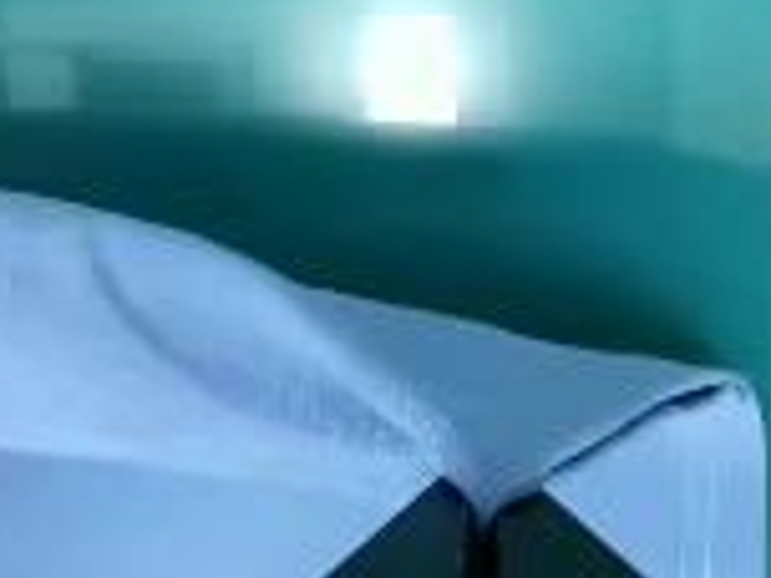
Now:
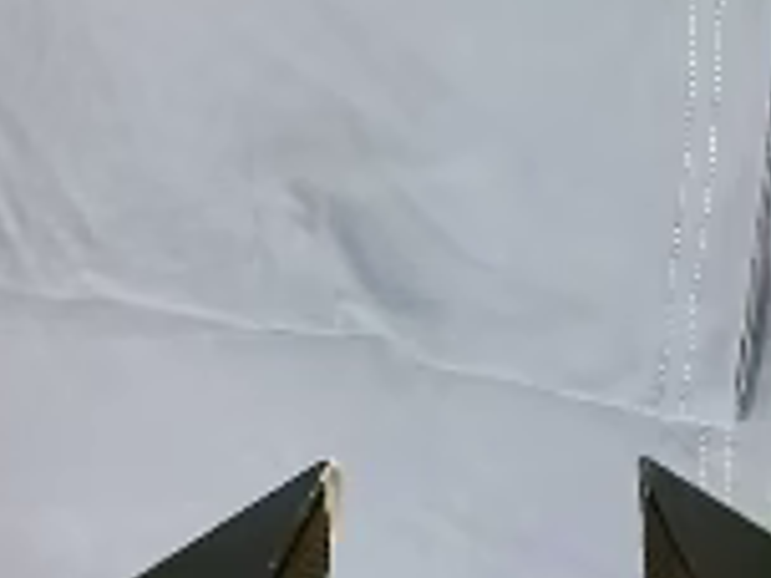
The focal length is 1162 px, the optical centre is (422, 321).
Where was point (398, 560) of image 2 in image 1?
out of view
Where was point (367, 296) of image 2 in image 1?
out of view
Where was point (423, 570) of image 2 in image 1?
out of view
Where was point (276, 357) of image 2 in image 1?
out of view
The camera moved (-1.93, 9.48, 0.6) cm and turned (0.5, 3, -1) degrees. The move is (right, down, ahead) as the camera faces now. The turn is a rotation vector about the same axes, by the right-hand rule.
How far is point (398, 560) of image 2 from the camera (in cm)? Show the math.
Match in image 1: out of view, so can't triangulate
Estimated depth ≈ 35.8 cm
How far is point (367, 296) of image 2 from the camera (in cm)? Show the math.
Match in image 1: out of view, so can't triangulate
Estimated depth ≈ 33.8 cm
